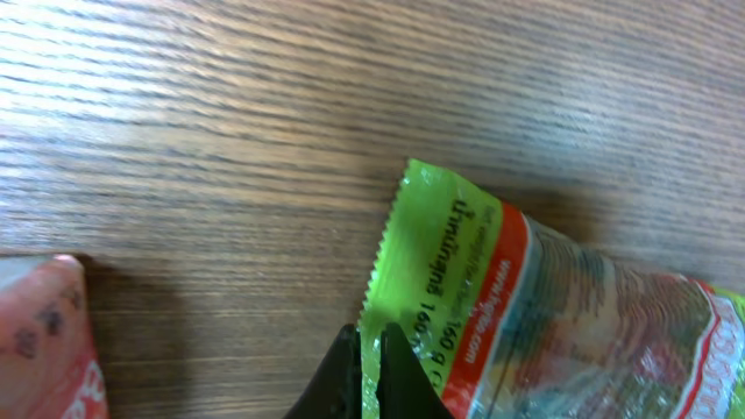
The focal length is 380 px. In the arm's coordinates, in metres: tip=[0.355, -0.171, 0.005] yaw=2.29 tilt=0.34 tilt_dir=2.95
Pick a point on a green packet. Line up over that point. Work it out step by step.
Green packet: pixel (557, 333)
Spot straight below the gripper: (354, 310)
Offset right in the picture ≈ 0.055 m
Offset up in the picture ≈ -0.004 m
Picture right, in the arm's axes = (cos(yaw), sin(yaw)) = (cos(2.29), sin(2.29)) = (-0.659, 0.752)
Picture up, in the arm's axes = (-sin(yaw), cos(yaw)) = (-0.752, -0.659)
Move = offset right × picture right + offset up × picture up = 0.055 × (-0.659, 0.752) + (-0.004) × (-0.752, -0.659) = (-0.033, 0.044) m
Goal = tip + move = (0.355, -0.171) + (-0.033, 0.044) = (0.322, -0.127) m
Length of the move = √((-0.033)² + 0.044²) = 0.055 m
Lined up to begin with (within 0.02 m)? 0.055 ≥ 0.02, so no
